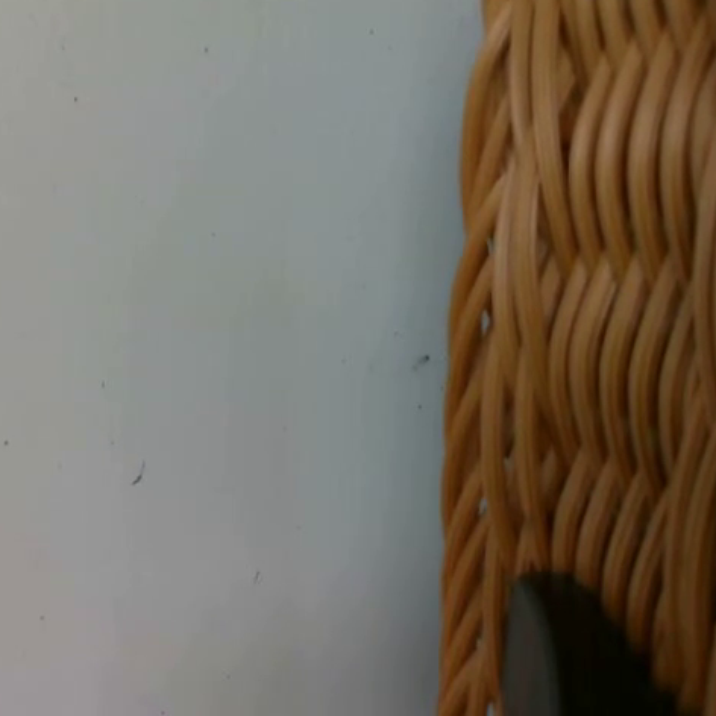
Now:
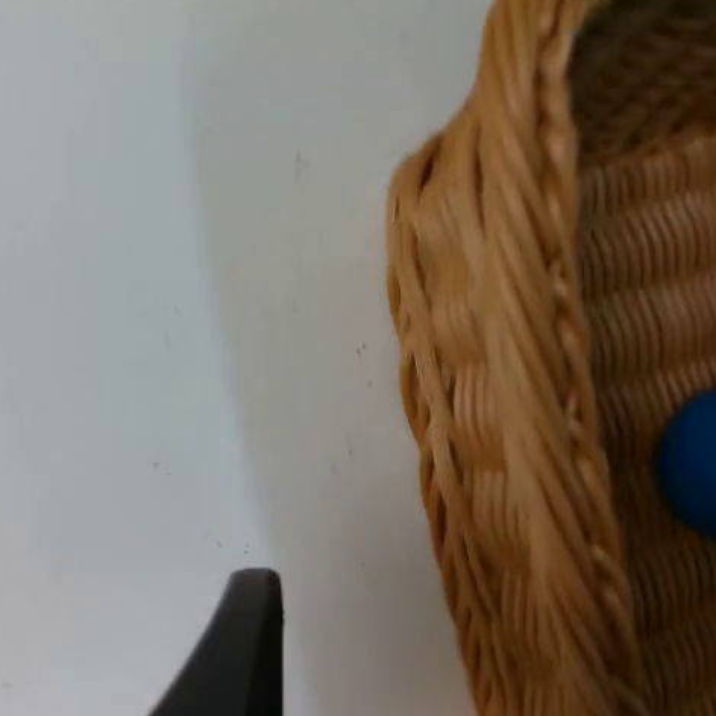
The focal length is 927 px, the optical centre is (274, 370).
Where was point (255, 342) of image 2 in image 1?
out of view
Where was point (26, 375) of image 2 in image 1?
out of view
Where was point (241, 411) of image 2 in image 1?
out of view
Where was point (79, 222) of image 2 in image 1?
out of view
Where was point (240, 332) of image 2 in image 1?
out of view
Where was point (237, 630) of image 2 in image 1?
on the gripper
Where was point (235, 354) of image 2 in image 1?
out of view
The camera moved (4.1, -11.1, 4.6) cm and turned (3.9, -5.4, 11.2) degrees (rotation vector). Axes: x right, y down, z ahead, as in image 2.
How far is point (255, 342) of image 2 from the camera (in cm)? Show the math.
Match in image 1: out of view, so can't triangulate
Depth ≈ 22.4 cm
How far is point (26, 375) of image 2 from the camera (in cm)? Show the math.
Match in image 1: out of view, so can't triangulate
Depth ≈ 19.4 cm
